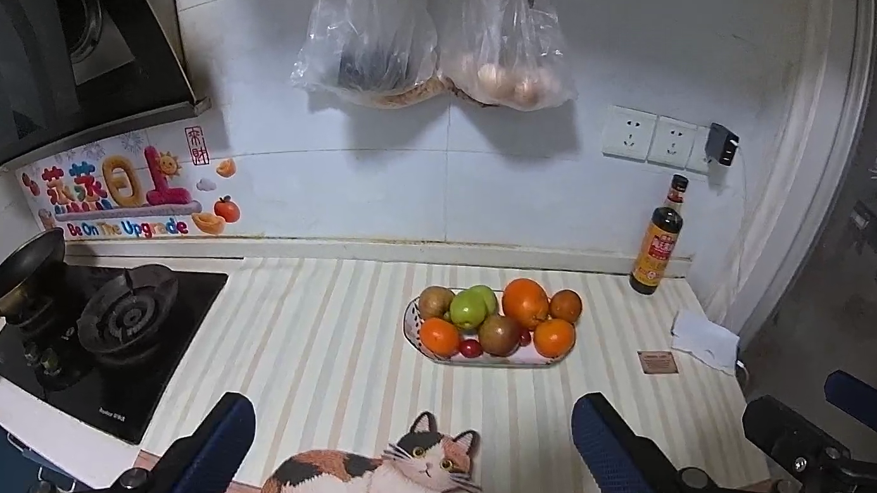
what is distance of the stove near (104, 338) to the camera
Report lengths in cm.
56.7 cm
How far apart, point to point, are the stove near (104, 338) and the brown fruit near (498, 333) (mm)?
711 mm
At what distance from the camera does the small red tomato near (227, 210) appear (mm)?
723 mm
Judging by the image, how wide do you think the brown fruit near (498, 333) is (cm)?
6.1 cm
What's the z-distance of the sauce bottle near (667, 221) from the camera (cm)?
57.4 cm
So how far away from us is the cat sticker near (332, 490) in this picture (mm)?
426 mm
